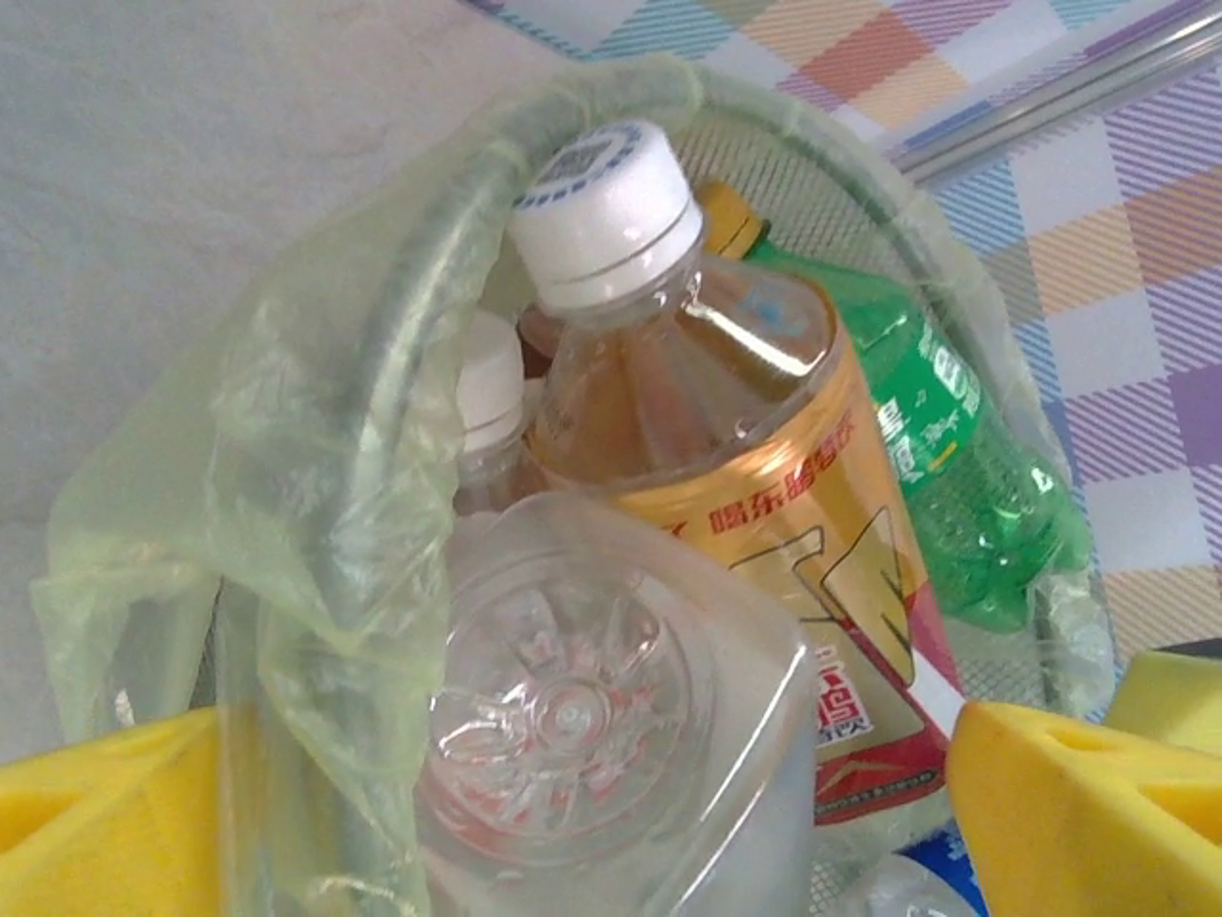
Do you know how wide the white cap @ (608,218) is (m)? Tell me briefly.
That'd be about 0.029m.

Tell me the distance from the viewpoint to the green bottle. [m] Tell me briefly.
It's roughly 0.214m from the lens.

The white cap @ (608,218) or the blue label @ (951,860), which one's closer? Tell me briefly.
Closer: the white cap

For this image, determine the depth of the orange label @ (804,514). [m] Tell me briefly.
I'd say 0.134m.

